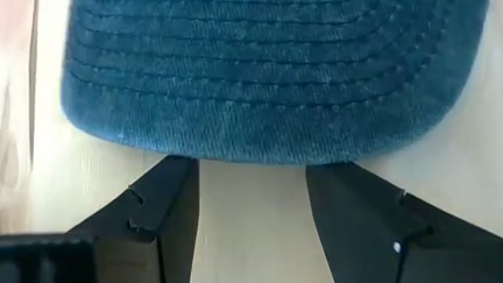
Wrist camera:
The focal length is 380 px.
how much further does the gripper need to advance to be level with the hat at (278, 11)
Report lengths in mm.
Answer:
15 millimeters
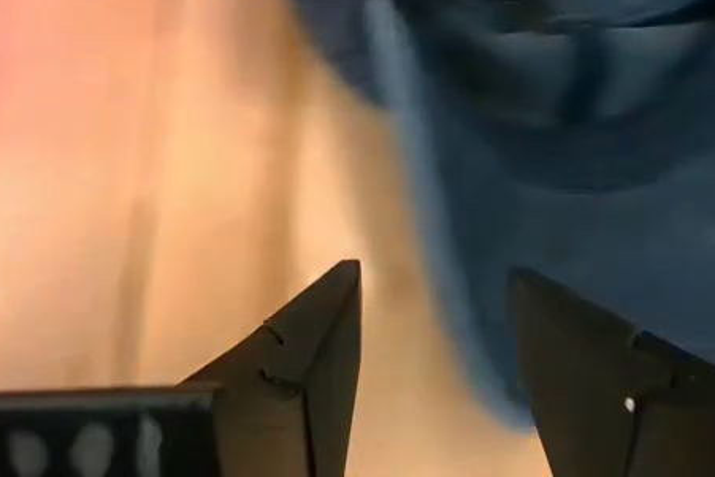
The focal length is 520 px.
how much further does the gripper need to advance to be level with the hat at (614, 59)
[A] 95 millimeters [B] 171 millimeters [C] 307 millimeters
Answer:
[A] 95 millimeters
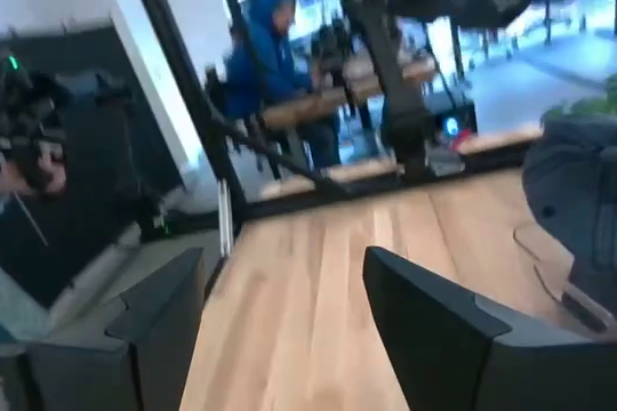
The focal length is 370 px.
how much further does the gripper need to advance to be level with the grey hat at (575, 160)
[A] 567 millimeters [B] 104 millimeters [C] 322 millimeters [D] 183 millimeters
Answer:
[D] 183 millimeters
